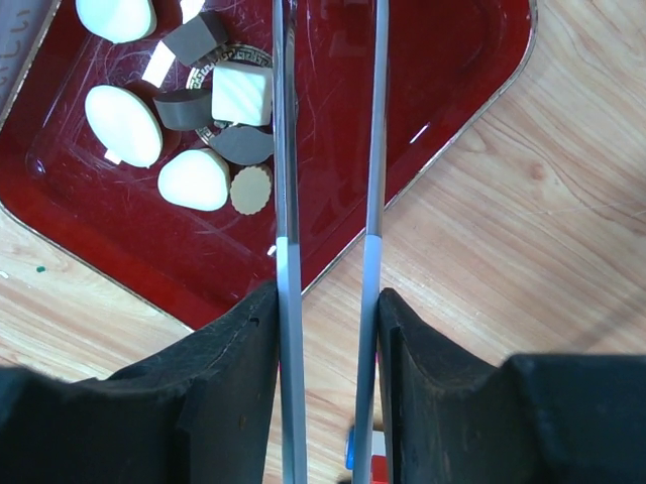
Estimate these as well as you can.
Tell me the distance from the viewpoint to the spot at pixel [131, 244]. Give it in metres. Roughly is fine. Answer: 0.25 m.
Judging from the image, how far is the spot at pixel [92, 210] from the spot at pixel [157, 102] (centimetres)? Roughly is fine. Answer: 8 cm.
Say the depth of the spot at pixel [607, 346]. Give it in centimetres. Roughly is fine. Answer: 27 cm.
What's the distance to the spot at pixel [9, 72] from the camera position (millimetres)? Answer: 193 mm.
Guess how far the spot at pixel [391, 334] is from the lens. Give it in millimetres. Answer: 97 mm.
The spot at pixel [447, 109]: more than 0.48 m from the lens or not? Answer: No.
